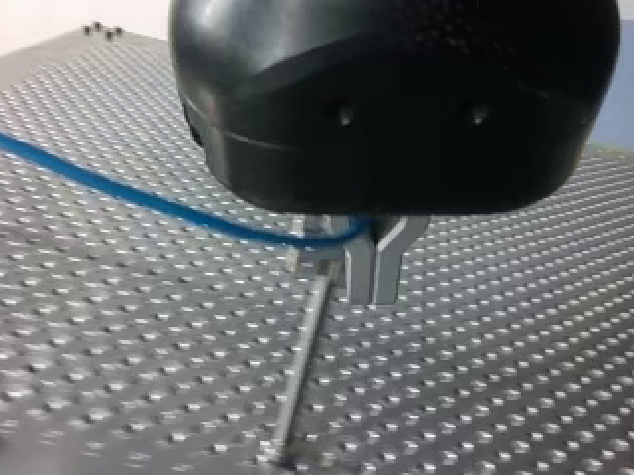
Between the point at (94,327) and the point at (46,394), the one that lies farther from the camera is the point at (94,327).
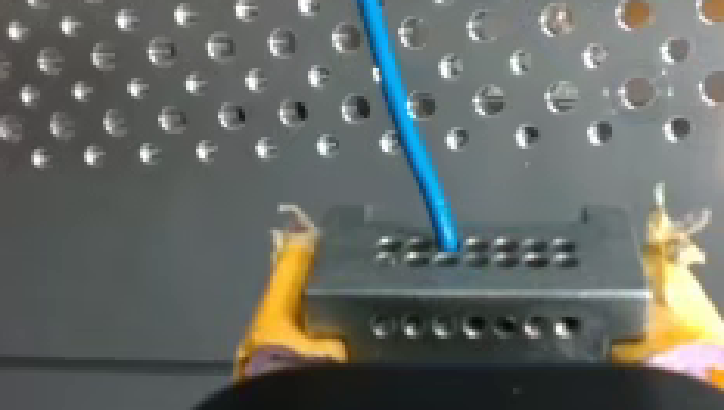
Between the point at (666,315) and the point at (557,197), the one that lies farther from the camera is the point at (557,197).
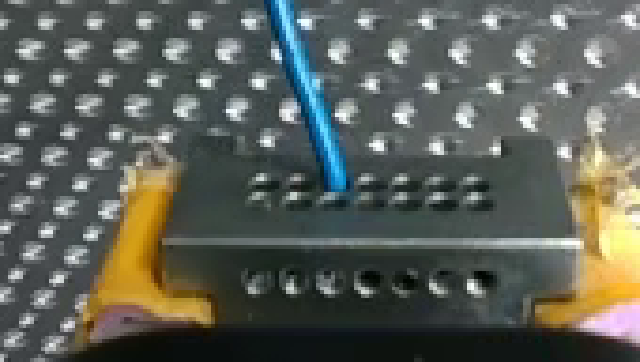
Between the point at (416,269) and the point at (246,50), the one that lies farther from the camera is the point at (246,50).
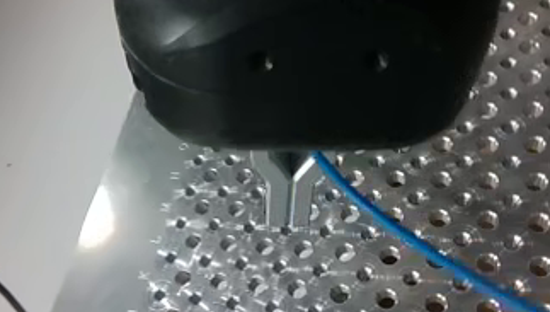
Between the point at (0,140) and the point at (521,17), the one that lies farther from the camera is the point at (0,140).
